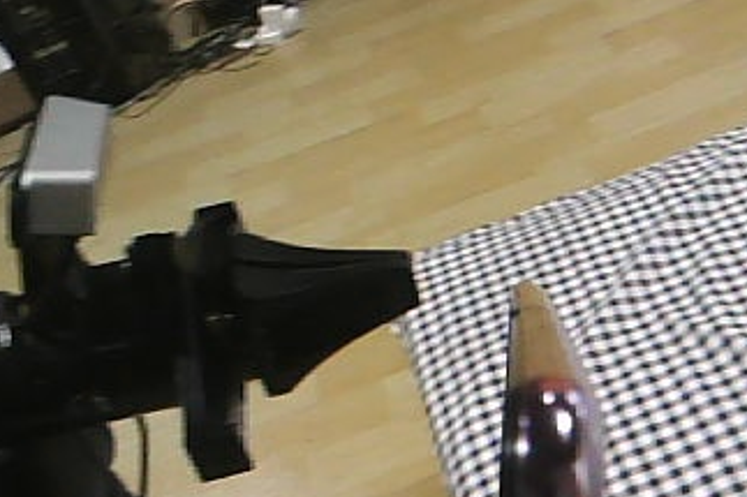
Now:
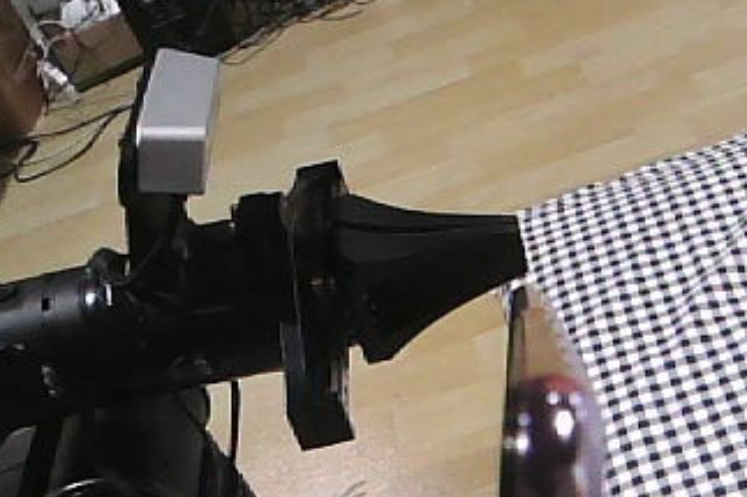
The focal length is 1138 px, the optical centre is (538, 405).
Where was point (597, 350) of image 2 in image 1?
[496, 384]
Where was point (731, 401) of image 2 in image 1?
[627, 427]
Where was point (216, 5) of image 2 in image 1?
[111, 59]
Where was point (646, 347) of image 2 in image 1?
hidden
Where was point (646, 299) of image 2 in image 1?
hidden
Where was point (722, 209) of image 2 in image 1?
[612, 244]
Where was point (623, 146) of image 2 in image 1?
[522, 187]
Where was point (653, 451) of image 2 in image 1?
hidden
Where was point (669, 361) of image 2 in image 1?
hidden
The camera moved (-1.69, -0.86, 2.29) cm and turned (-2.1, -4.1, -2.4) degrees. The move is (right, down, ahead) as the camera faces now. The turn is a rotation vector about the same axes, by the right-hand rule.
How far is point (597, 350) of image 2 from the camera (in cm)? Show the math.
Match in image 1: (496, 384)
Lens distortion: small
Without the rotation = (496, 384) rotated by (2.1, 4.1, 2.4) degrees = (579, 342)
Disparity in x = 579 − 597 = -18 px
Pixels from centre = 579 − 538 = 41 px
Depth = (focal length × move right − pixels from centre × move ahead) / disparity = (1138 × (-1.69) − 41 × 2.29) / (-18) = (-1923.22 − 93.89) / (-18) = -2017.11 / (-18) = 112.1 cm
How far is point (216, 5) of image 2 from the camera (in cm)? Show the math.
Match in image 1: (111, 59)
Lens distortion: small
Without the rotation = (111, 59) rotated by (2.1, 4.1, 2.4) degrees = (212, 6)
Disparity in x = 212 − 216 = -4 px, too small to triangulate
Estimated depth ≈ 331.0 cm
